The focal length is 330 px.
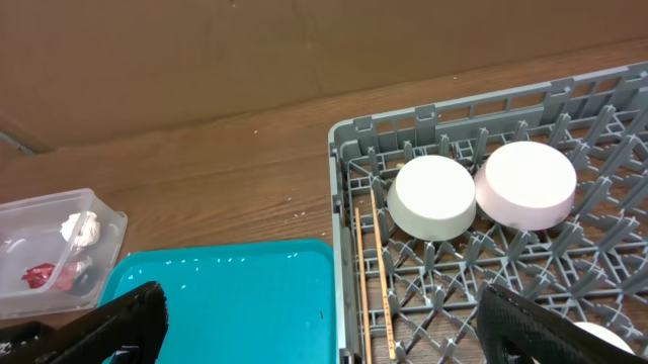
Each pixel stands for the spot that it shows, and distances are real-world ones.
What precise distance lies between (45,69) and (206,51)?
1.162 ft

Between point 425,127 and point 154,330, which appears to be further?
point 425,127

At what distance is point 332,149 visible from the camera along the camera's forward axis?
0.50m

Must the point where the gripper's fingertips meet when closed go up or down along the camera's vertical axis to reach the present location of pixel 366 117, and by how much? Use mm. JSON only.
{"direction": "up", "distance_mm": 132}

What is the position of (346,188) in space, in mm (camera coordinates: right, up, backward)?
(41, -13, -533)

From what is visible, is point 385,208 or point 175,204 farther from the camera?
point 175,204

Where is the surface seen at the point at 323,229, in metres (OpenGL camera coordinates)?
(0.004, -0.079, -0.536)

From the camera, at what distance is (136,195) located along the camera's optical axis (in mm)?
697

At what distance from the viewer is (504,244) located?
17.06 inches

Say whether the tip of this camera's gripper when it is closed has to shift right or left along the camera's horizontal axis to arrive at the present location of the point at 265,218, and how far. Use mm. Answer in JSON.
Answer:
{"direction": "left", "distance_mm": 97}

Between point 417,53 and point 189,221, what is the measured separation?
21.17 inches

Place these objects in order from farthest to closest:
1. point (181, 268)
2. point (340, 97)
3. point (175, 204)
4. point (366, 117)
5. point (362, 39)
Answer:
point (340, 97)
point (175, 204)
point (362, 39)
point (181, 268)
point (366, 117)

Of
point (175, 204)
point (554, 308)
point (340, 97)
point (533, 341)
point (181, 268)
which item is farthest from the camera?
point (340, 97)

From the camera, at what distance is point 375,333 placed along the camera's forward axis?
16.45 inches

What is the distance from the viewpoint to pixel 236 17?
57.2 centimetres

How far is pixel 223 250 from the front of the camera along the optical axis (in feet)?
1.80

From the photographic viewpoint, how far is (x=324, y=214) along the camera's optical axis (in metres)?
0.55

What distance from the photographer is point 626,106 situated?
0.48 m

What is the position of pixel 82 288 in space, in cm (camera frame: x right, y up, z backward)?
(-39.0, -17.7, -53.2)

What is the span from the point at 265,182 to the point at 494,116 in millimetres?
403

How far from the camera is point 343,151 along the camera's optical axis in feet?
1.79

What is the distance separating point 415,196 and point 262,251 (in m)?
0.26

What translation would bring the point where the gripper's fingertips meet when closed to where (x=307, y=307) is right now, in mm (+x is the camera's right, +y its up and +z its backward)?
(-20, -147, -372)

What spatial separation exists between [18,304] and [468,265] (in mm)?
715

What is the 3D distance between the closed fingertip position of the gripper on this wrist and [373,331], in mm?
364

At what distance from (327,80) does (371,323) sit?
47.1cm

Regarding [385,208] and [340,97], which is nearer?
[385,208]
